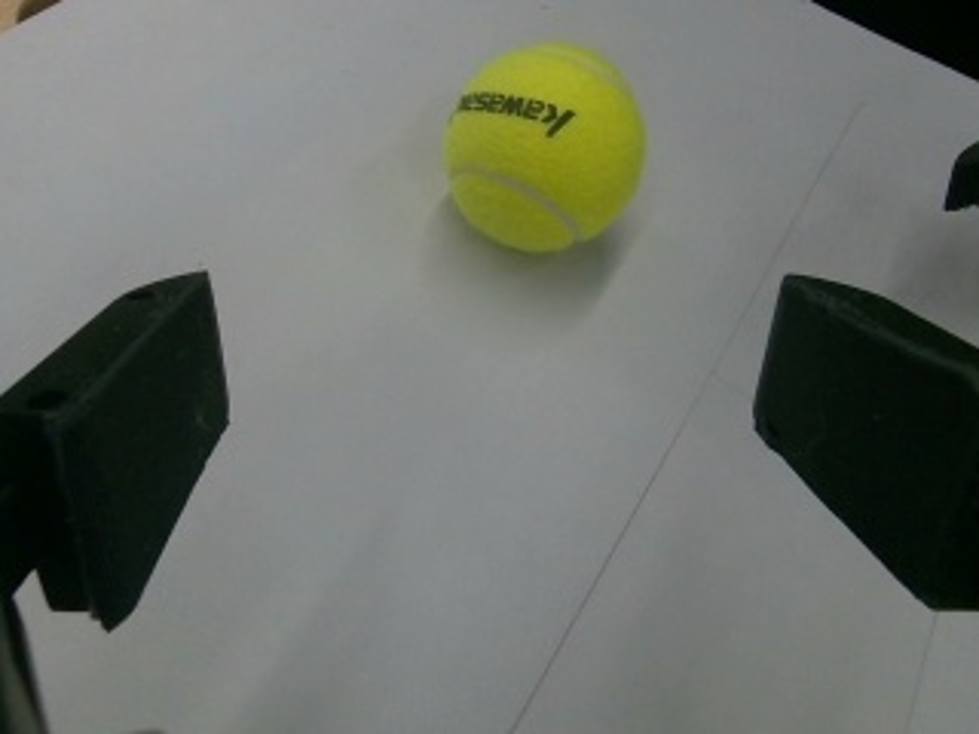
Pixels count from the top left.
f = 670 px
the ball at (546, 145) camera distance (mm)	195
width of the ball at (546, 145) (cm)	6.3
